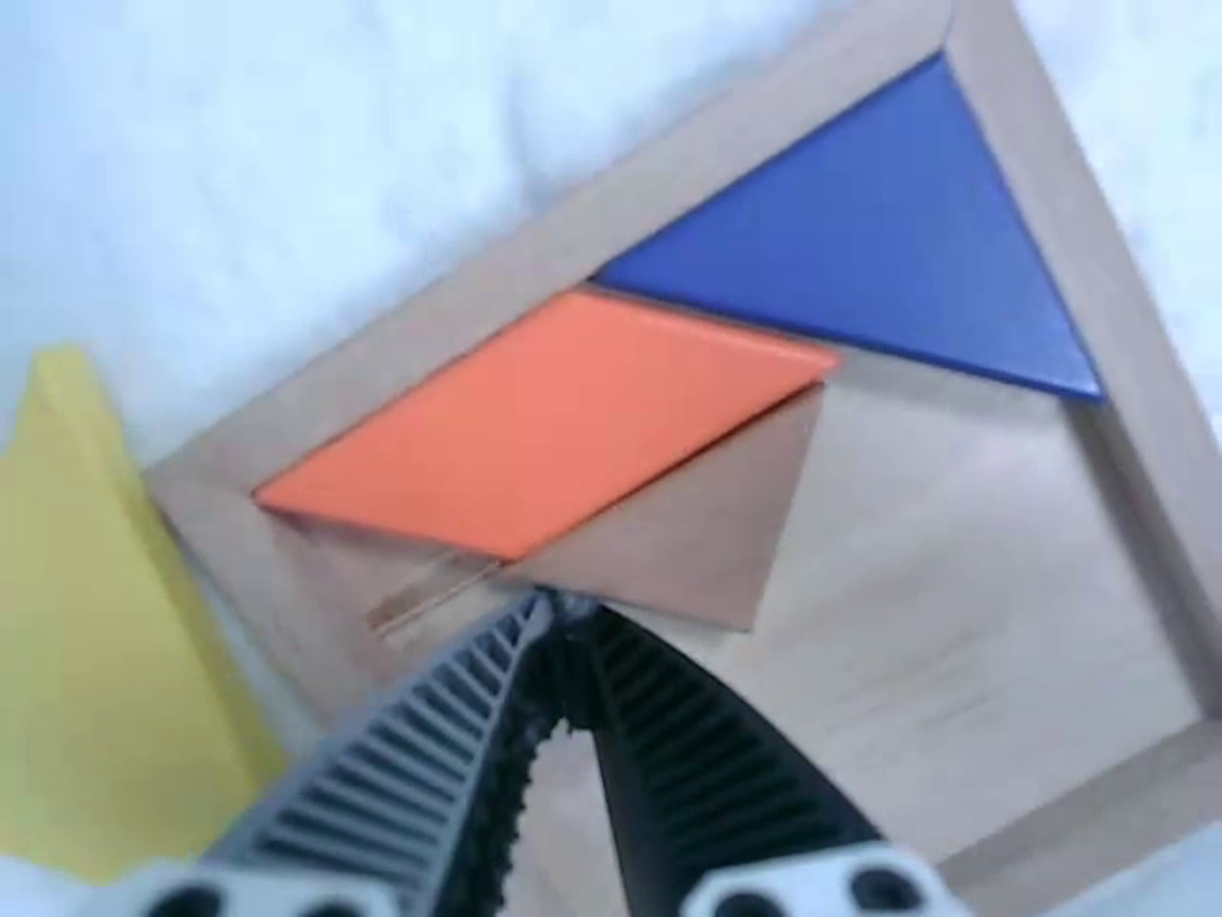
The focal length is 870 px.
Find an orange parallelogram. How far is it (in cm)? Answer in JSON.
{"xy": [556, 409], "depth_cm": 10.5}
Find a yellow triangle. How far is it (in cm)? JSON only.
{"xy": [86, 633], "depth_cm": 11.4}
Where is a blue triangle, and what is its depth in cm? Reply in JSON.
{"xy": [879, 230], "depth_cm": 9.9}
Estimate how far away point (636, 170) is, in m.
0.10
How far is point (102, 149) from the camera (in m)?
0.10
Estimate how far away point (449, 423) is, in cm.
10.5
